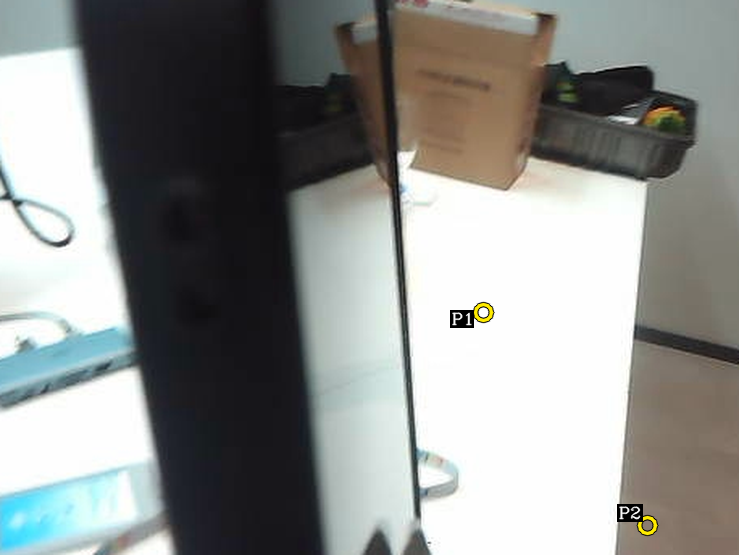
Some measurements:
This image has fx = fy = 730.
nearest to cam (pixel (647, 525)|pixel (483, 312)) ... pixel (483, 312)
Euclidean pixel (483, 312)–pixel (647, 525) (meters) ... 1.00
